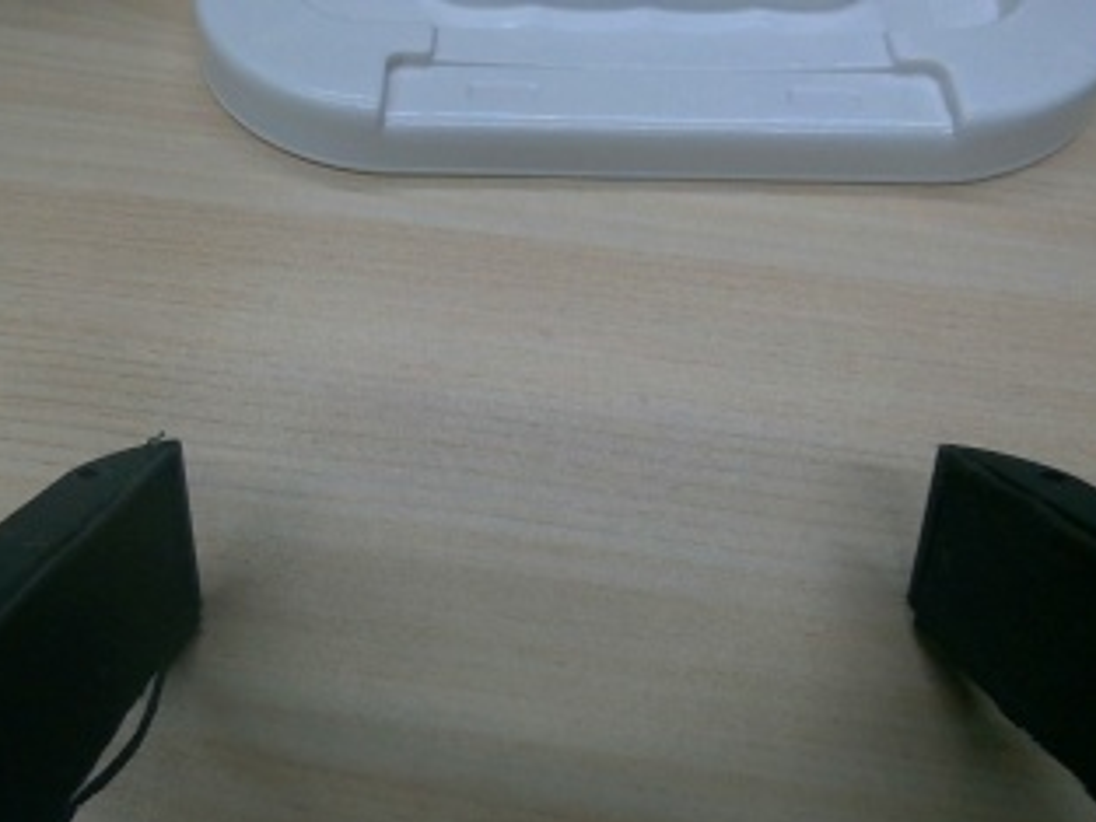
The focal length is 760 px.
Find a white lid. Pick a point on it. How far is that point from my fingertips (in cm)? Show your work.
Where the fingertips would meet: at (542, 463), depth ≈ 11.2 cm
White lid: at (625, 89), depth ≈ 12.8 cm
Ahead = object depth - fingertip depth = 12.8 - 11.2 = 1.6 cm
Right of the fingertips ≈ 1.5 cm
Down from the fingertips ≈ -6.2 cm
Straight-line distance = √(ahead² + right² + down²) = √(1.6² + 1.5² + (-6.2)²) = 6.6 cm
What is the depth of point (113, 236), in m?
0.126
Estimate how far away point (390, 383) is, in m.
0.113
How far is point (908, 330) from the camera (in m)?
0.117
